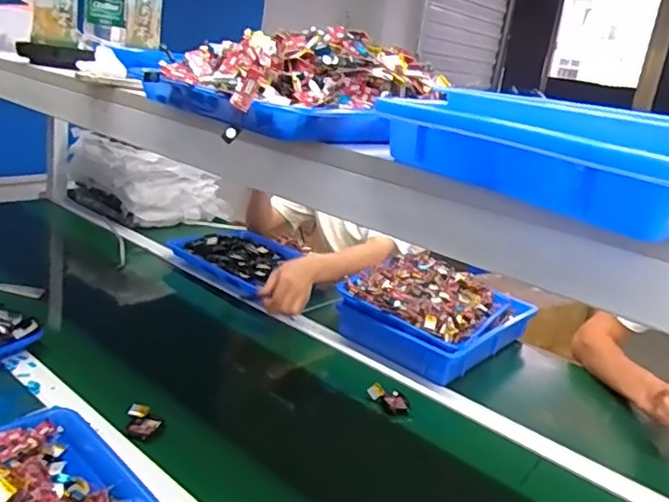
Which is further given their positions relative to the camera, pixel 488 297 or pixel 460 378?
pixel 488 297

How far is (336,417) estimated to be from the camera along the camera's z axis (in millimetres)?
1260

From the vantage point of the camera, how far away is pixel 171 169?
1.38 m

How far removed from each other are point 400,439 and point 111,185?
84.1 centimetres

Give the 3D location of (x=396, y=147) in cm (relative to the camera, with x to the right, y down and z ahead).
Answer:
(4.4, -7.3, 40.7)

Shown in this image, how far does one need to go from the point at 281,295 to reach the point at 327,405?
412 mm

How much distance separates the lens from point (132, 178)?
1333mm

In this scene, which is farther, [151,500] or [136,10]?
[136,10]

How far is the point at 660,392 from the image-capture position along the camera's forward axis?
0.84 metres

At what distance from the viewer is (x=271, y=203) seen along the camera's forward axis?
1.41 metres

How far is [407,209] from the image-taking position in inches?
16.85

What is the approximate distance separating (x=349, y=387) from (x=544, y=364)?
0.37 metres

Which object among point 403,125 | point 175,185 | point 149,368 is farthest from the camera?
point 149,368

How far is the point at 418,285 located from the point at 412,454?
380mm

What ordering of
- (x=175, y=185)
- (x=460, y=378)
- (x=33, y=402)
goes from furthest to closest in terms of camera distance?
1. (x=175, y=185)
2. (x=460, y=378)
3. (x=33, y=402)

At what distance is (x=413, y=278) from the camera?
1.10 m

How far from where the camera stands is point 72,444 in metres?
0.69

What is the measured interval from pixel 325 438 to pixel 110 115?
35.13 inches

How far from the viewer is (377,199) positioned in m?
0.45

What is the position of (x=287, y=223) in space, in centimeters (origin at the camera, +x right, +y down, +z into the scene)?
(-11.7, -7.0, 145.0)

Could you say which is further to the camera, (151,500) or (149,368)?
(149,368)

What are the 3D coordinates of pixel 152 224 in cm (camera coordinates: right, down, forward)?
(-44.0, -6.5, 140.4)

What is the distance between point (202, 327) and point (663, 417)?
150.9 cm
